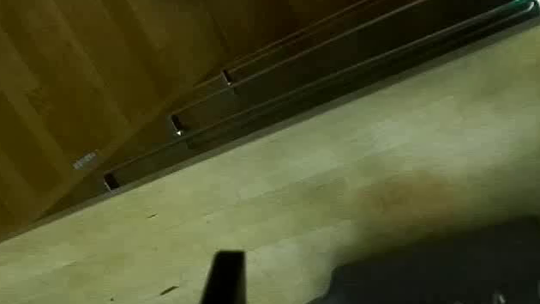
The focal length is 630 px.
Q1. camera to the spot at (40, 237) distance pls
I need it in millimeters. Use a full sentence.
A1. Relative to the camera, the spot at (40, 237) sits at a depth of 621 mm.

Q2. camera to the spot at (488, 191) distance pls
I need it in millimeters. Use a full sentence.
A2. Relative to the camera, the spot at (488, 191) sits at a depth of 477 mm.

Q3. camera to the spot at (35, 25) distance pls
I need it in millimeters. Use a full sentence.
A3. Relative to the camera, the spot at (35, 25) sits at a depth of 1607 mm.

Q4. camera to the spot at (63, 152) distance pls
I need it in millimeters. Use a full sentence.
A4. Relative to the camera, the spot at (63, 152) sits at a depth of 1750 mm.

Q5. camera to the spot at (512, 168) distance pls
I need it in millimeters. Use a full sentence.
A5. Relative to the camera, the spot at (512, 168) sits at a depth of 464 mm.

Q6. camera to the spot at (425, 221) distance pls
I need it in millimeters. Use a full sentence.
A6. Relative to the camera, the spot at (425, 221) sits at a depth of 501 mm.

